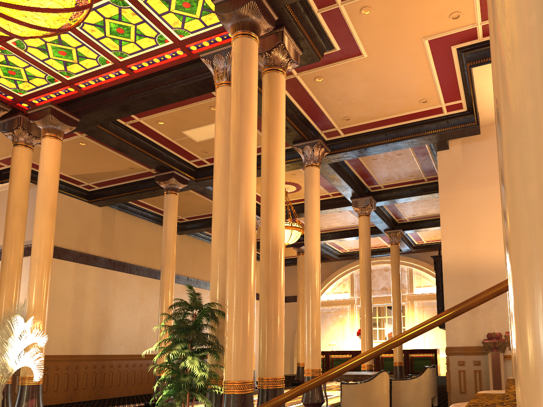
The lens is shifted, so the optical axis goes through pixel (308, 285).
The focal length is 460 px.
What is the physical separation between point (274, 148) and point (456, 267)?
557 cm

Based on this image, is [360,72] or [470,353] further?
[470,353]

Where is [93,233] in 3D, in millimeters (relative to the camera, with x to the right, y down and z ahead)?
(-6589, -1579, 14097)

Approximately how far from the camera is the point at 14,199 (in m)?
8.82

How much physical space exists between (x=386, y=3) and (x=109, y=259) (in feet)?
37.1

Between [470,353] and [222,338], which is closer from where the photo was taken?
[222,338]

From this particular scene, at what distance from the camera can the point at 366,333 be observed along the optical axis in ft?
43.9

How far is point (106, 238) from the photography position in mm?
14553

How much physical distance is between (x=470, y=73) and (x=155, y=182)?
873cm

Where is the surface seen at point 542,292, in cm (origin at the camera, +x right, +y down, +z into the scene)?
(35, 1, 68)

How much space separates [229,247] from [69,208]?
994 centimetres

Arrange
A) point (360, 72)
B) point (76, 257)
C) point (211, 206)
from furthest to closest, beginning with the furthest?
1. point (211, 206)
2. point (76, 257)
3. point (360, 72)

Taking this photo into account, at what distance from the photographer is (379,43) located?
7492 mm

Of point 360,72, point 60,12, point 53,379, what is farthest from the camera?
point 53,379

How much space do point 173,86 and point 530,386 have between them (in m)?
8.69

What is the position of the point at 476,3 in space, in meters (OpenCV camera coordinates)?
(2.37, -4.06, 6.63)

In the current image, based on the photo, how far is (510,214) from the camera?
0.77 m

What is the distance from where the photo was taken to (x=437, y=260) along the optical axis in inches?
414

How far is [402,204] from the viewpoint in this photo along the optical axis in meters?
15.6

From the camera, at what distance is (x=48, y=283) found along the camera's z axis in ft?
27.5

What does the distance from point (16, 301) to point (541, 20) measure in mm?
8910

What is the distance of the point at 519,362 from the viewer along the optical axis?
74 cm

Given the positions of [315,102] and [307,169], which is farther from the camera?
[307,169]
